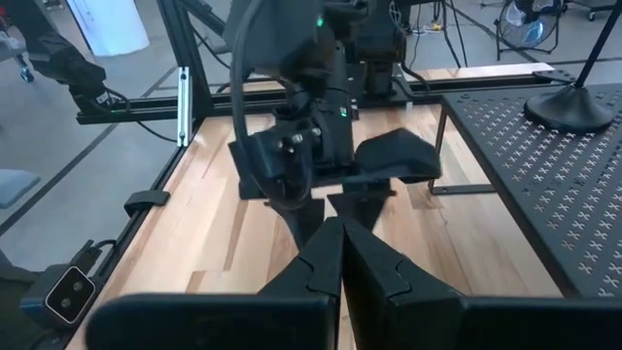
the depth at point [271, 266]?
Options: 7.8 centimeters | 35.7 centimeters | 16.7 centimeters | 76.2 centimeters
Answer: 35.7 centimeters
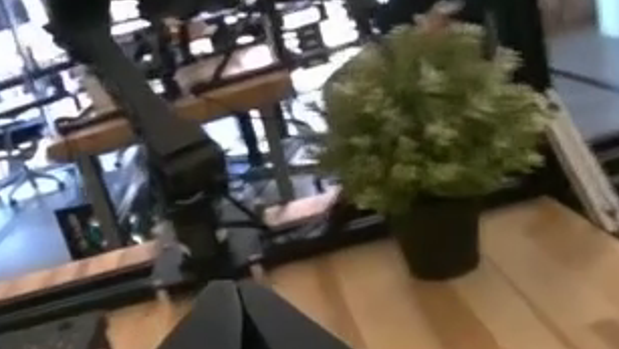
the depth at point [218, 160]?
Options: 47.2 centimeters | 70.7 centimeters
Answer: 70.7 centimeters
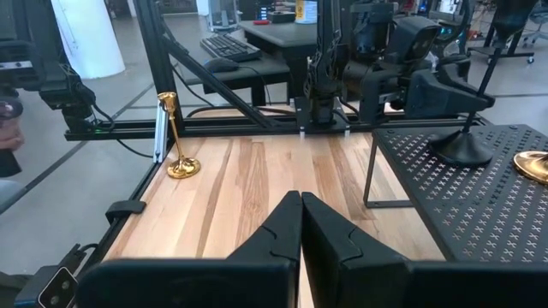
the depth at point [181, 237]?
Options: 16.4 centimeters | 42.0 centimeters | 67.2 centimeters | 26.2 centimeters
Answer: 42.0 centimeters
